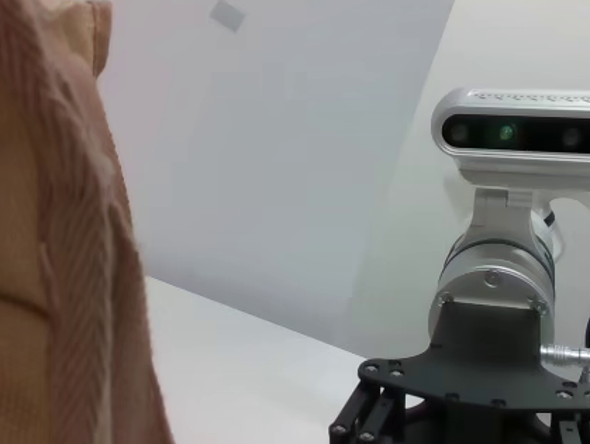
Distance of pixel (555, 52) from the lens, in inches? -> Roughly 65.4 inches
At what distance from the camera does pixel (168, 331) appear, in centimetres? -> Roughly 69.0 centimetres
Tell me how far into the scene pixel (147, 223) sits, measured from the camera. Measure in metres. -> Roughly 0.837 metres
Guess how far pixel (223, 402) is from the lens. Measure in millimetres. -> Roughly 582 millimetres
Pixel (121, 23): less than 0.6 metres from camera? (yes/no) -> No
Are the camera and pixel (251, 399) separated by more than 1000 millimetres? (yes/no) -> No
